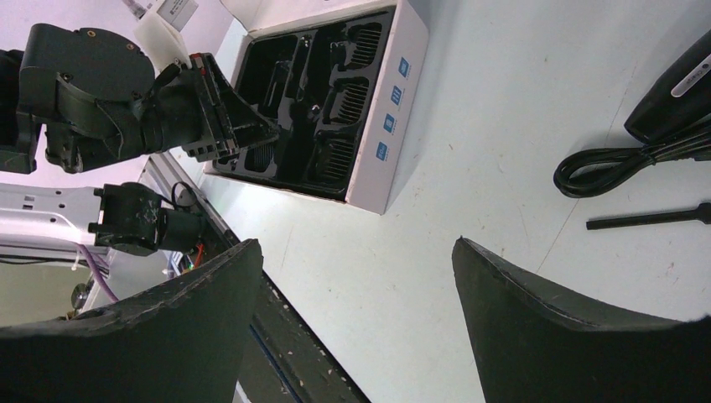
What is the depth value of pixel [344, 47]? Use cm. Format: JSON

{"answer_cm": 39.2}

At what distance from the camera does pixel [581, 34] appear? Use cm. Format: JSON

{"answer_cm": 29.4}

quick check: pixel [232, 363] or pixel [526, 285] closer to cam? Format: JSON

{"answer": "pixel [526, 285]"}

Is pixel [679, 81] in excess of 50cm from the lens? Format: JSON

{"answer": false}

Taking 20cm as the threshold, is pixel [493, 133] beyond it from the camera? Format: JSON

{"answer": true}

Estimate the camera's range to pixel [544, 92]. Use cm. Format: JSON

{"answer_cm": 30.2}

